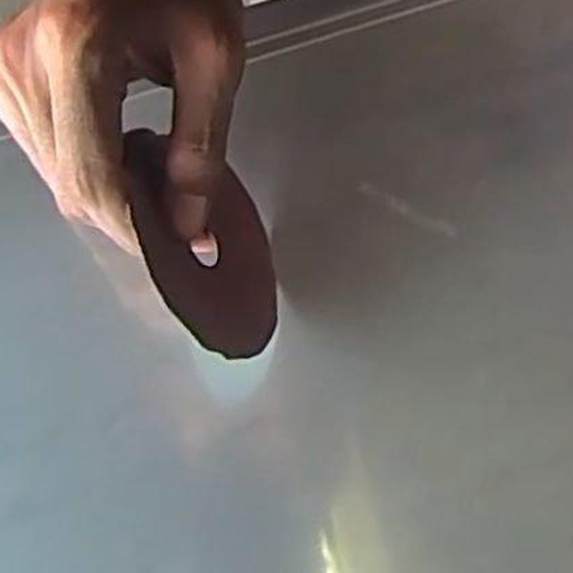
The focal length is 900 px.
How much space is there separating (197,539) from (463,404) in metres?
0.11

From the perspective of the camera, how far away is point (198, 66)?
287mm

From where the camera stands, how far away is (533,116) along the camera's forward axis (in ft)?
1.20

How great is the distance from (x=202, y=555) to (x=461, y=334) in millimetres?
122

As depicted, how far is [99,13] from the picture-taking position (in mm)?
268

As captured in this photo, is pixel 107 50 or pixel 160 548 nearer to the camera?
pixel 107 50

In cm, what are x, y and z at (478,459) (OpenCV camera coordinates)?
(6.9, 6.1, 32.6)

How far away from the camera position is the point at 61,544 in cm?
32.3

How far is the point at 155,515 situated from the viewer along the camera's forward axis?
32.4 cm

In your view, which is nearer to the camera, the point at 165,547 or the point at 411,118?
the point at 165,547

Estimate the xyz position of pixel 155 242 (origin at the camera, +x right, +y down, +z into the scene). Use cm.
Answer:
(-4.3, -1.5, 29.3)

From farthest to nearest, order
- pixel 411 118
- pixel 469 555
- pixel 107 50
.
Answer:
pixel 411 118 → pixel 469 555 → pixel 107 50

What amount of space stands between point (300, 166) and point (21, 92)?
0.399ft

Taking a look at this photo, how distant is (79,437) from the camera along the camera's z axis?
333mm

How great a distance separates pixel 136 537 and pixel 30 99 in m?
0.15

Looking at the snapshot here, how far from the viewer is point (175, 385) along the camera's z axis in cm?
33.6

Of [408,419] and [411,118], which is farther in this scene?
[411,118]

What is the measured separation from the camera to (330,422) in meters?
0.33

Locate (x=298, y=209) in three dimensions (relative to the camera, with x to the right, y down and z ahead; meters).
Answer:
(0.005, -0.031, 0.357)

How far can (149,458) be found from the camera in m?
0.33

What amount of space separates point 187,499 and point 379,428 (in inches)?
2.87

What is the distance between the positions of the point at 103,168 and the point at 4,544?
0.14 metres

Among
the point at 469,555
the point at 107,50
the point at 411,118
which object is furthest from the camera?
the point at 411,118
